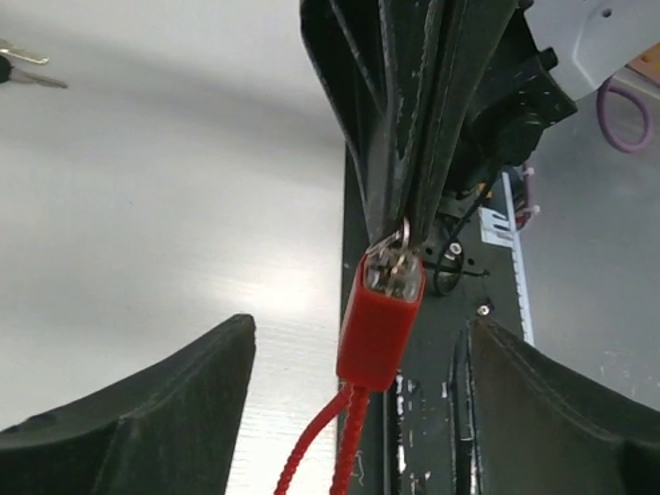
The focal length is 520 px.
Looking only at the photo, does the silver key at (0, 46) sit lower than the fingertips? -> No.
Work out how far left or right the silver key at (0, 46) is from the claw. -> Left 9.1in.
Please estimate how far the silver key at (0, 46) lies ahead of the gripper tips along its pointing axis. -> Approx. 9.1in.
